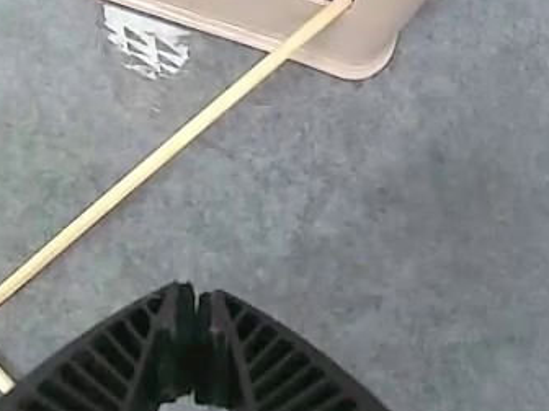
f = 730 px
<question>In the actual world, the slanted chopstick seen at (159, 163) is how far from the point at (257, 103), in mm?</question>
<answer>about 52 millimetres</answer>
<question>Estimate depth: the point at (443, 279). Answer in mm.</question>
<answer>about 310 millimetres</answer>
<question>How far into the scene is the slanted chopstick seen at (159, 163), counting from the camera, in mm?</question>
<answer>about 291 millimetres</answer>
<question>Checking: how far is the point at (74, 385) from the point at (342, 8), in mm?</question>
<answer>about 190 millimetres</answer>
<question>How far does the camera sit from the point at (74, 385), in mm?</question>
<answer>about 105 millimetres</answer>
